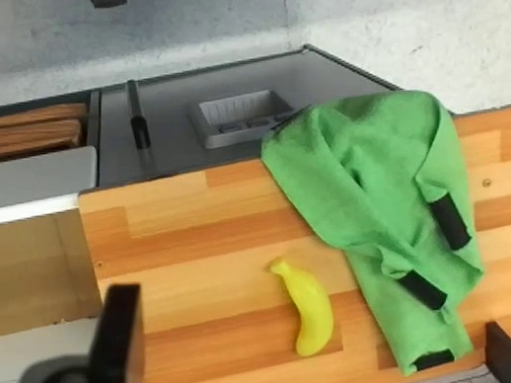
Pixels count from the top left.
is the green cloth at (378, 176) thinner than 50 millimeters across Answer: Nope
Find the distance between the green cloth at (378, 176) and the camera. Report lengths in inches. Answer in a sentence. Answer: The green cloth at (378, 176) appears at a camera distance of 22.4 inches.
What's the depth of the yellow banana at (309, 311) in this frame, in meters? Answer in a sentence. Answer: The estimated depth of the yellow banana at (309, 311) from the camera is 0.610 meters.
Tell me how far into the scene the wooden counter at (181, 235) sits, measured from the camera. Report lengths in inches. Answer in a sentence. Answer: Looking through the camera, the wooden counter at (181, 235) is about 23.5 inches away.
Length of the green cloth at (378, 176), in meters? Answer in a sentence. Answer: The estimated length of the green cloth at (378, 176) is 0.201 meters.
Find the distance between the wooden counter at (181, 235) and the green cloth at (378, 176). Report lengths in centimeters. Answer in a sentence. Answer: The wooden counter at (181, 235) and the green cloth at (378, 176) are 16.6 centimeters apart.
